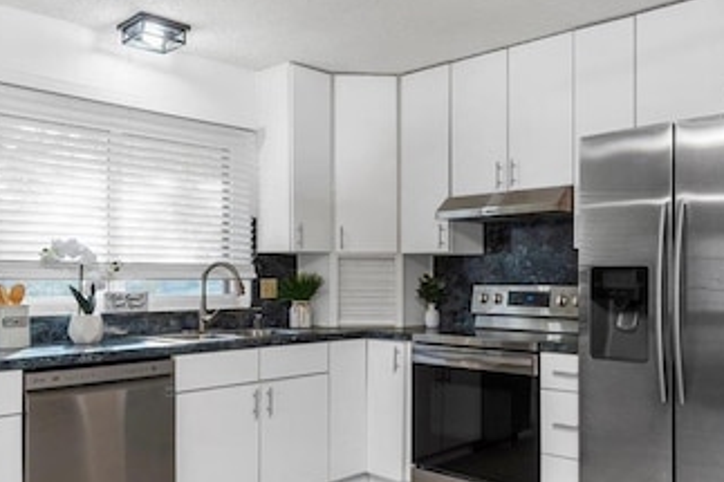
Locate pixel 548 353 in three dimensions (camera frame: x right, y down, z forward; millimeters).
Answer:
(870, 526, 3255)

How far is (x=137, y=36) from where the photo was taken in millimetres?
3520

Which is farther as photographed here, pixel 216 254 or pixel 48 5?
pixel 216 254

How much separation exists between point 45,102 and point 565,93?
2561mm

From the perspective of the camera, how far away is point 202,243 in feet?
13.7

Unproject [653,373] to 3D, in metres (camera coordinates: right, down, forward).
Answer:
(1.11, 0.51, 2.64)

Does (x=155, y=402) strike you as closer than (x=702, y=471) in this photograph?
No

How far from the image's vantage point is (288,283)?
14.2ft

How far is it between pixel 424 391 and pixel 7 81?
252 cm

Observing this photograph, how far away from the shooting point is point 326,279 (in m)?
4.44

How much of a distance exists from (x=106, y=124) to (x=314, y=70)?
1.26 metres

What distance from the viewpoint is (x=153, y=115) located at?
3992 mm

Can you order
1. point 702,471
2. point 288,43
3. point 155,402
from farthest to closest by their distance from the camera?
point 288,43, point 155,402, point 702,471

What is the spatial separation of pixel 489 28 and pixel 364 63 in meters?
0.89

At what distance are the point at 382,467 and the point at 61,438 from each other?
181 cm

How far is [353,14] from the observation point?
137 inches

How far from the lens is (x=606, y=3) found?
3268mm

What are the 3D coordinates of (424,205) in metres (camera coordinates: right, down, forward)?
(0.38, -0.21, 4.24)

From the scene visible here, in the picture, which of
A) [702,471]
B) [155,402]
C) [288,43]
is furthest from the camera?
[288,43]

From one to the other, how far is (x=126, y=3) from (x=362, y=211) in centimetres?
171

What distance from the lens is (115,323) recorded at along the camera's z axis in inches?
147

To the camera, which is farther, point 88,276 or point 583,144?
point 88,276

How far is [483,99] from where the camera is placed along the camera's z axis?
13.1 ft
